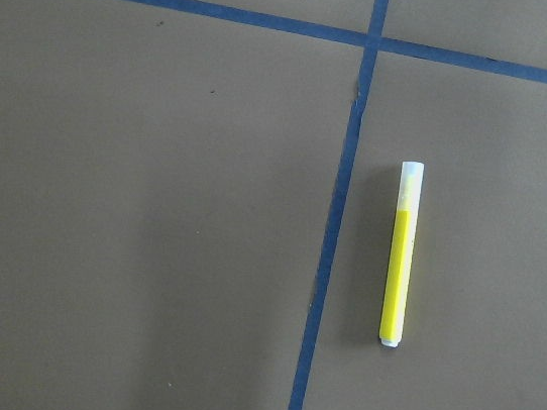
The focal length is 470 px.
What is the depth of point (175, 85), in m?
0.35
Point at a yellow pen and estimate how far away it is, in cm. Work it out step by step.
Pixel: (391, 328)
Edges: (388, 346), (413, 161)
Apparent span = sqrt((413 - 388)^2 + (346 - 161)^2) = 187 px
Actual span: about 13.3 cm
Distance = focal length * actual span / apparent span = 470 * 13.3 / 187 = 33.4 cm
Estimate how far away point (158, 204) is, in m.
0.35
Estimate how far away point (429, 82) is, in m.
0.35
